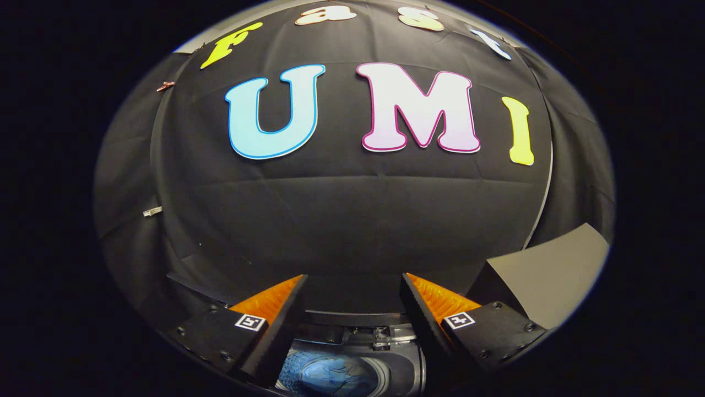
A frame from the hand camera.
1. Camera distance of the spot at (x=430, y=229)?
50.5 centimeters
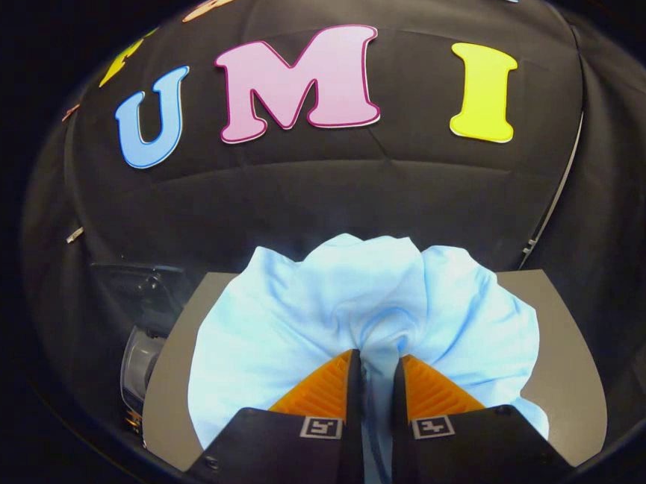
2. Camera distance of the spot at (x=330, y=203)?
56.7 centimeters
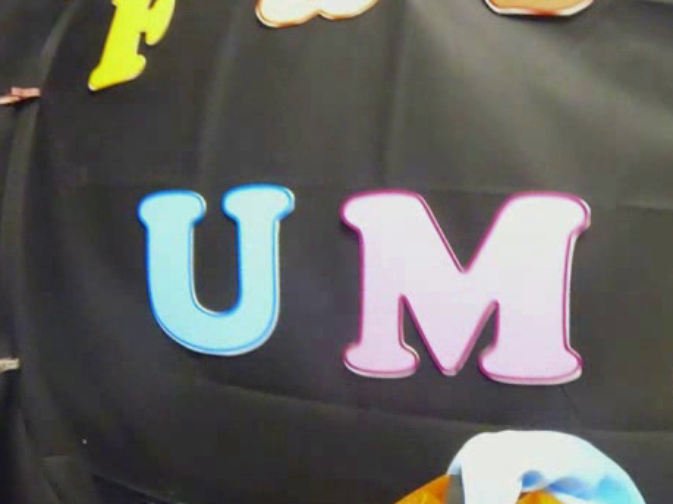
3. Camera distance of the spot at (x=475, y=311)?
65.3 centimeters
